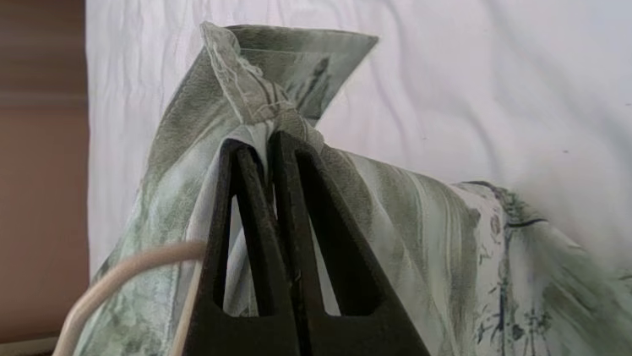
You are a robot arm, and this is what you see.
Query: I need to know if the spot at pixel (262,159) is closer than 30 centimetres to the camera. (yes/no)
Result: yes
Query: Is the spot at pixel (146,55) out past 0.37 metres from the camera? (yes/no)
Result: yes
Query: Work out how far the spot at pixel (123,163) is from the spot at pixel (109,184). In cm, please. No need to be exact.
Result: Best guess: 7 centimetres.
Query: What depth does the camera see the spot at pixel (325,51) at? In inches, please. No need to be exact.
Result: Roughly 6 inches from the viewpoint.
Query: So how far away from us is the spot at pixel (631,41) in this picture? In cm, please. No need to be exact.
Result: I'd say 23 centimetres.
